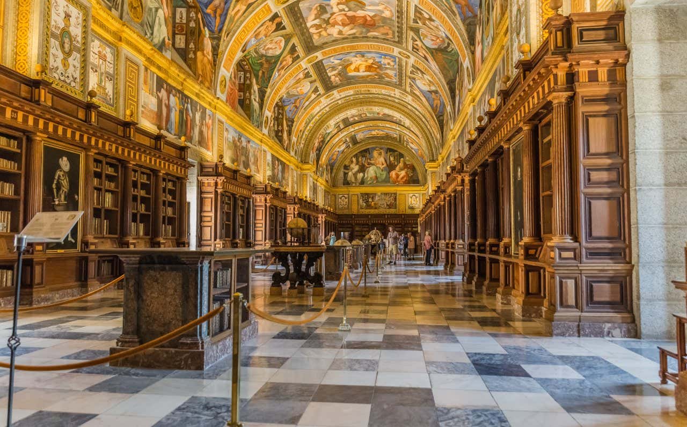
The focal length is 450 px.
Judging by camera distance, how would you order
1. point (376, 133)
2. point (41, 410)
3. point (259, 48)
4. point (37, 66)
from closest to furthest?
point (41, 410) → point (37, 66) → point (259, 48) → point (376, 133)

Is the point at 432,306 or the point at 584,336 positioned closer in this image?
the point at 584,336

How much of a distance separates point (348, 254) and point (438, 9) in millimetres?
9797

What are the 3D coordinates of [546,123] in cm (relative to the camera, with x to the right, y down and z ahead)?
(324, -144, 718)

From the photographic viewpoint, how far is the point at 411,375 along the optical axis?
4.06 meters

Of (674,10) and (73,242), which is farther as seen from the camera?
(73,242)

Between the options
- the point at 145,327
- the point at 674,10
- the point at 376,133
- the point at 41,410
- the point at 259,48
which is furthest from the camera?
the point at 376,133

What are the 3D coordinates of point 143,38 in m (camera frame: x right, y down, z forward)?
(-5.67, -4.97, 12.74)

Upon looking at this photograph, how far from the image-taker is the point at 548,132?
7250 millimetres

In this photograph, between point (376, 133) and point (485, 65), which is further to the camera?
point (376, 133)

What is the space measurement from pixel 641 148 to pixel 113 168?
11.1 meters

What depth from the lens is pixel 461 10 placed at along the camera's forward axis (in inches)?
597

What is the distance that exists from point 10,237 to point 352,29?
17.3 metres

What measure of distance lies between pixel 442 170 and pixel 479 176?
17.4 m

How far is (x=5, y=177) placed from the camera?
8.21 meters

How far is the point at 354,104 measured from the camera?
106 feet

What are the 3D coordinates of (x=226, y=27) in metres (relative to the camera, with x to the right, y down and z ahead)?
(-4.41, -7.01, 16.89)

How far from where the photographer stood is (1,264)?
307 inches

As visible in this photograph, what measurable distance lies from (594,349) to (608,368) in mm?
912

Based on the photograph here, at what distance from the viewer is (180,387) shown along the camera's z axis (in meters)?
3.73

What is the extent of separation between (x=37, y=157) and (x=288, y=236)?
18837 mm

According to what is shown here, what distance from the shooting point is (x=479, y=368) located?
4.31 meters

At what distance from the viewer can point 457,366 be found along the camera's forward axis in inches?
172
